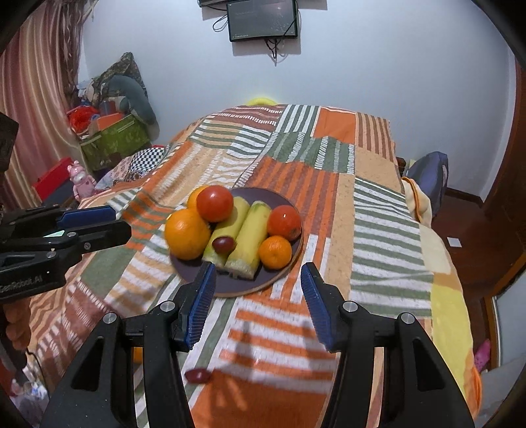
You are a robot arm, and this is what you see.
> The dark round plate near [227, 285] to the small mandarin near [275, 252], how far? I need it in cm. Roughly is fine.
7 cm
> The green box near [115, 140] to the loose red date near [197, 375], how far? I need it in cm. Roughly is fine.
155 cm
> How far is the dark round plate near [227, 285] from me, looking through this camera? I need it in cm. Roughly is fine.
23 cm
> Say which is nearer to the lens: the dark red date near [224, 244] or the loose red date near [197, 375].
the loose red date
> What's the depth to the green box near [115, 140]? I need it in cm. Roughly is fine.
113 cm
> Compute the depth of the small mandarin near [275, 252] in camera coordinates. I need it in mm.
222 mm
